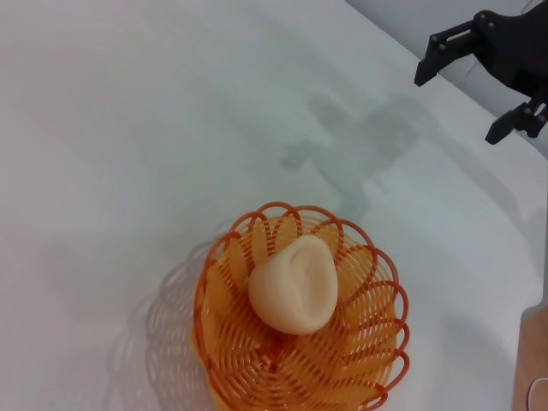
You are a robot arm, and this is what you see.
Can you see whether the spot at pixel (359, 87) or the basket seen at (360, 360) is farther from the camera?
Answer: The spot at pixel (359, 87).
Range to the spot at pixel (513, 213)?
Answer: 587 millimetres.
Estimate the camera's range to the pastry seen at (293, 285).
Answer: 327 millimetres.
